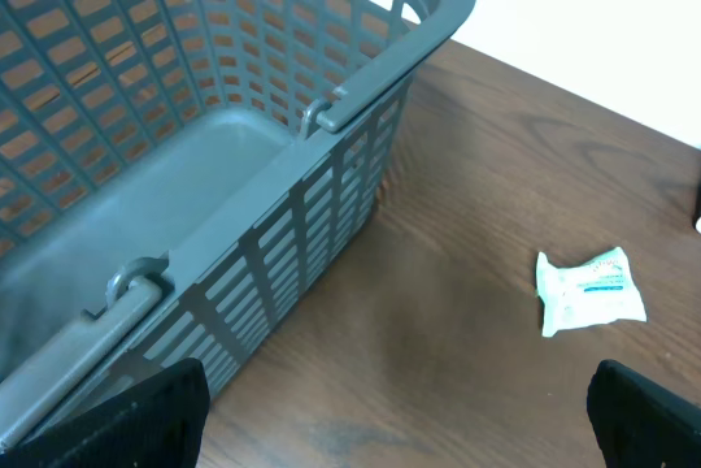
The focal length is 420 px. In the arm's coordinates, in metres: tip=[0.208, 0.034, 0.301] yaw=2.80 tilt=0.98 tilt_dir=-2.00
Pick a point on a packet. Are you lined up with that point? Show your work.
Packet: at (590, 293)
Going straight down, the gripper lands at: (345, 451)
Offset right in the picture ≈ 0.240 m
Offset up in the picture ≈ 0.147 m
Picture right, in the arm's axes = (cos(yaw), sin(yaw)) = (cos(2.80), sin(2.80)) = (-0.942, 0.335)
Picture up, in the arm's axes = (-sin(yaw), cos(yaw)) = (-0.335, -0.942)
Move = offset right × picture right + offset up × picture up = 0.240 × (-0.942, 0.335) + 0.147 × (-0.335, -0.942) = (-0.275, -0.058) m
Target = tip + move = (0.208, 0.034) + (-0.275, -0.058) = (-0.067, -0.024) m
Distance to move = √((-0.275)² + (-0.058)²) = 0.281 m
Lined up (within 0.02 m)? 0.281 ≥ 0.02, so no
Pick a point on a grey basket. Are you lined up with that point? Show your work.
Grey basket: at (162, 233)
Going straight down, the gripper lands at: (345, 451)
Offset right in the picture ≈ -0.197 m
Offset up in the picture ≈ 0.192 m
Picture right, in the arm's axes = (cos(yaw), sin(yaw)) = (cos(2.80), sin(2.80)) = (-0.942, 0.335)
Picture up, in the arm's axes = (-sin(yaw), cos(yaw)) = (-0.335, -0.942)
Move = offset right × picture right + offset up × picture up = -0.197 × (-0.942, 0.335) + 0.192 × (-0.335, -0.942) = (0.121, -0.247) m
Target = tip + move = (0.208, 0.034) + (0.121, -0.247) = (0.329, -0.213) m
Distance to move = √(0.121² + (-0.247)²) = 0.275 m
Lined up (within 0.02 m)? 0.275 ≥ 0.02, so no
